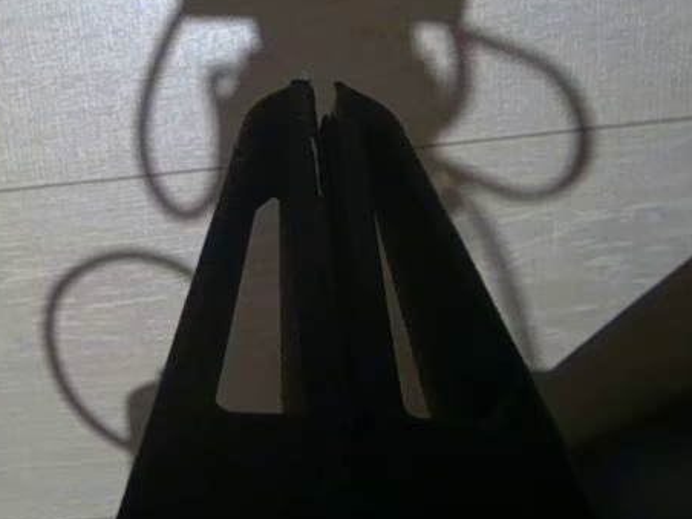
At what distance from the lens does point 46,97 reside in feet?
1.487

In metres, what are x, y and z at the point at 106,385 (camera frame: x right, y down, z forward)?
(-0.126, 0.065, 0.517)

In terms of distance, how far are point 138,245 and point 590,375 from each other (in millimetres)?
242

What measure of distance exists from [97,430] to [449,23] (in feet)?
0.910

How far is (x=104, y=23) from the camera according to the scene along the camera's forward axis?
44.3 cm

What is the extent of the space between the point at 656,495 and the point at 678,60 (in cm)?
20.1

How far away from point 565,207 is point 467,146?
0.059 m

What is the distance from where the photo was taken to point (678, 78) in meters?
0.480

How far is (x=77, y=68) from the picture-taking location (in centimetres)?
44.9

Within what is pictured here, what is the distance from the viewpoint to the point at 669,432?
53.3 cm

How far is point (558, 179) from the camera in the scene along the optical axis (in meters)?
0.495

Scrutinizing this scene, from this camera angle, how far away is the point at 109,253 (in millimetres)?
488

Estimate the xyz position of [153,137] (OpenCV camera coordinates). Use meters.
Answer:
(-0.092, -0.058, 0.467)

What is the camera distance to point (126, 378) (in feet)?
1.696

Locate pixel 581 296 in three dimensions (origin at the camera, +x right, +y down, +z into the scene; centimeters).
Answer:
(11.6, 1.7, 52.1)

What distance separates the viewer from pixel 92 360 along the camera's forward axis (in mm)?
511

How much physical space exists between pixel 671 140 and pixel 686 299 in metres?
0.086

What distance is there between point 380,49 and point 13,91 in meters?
0.174
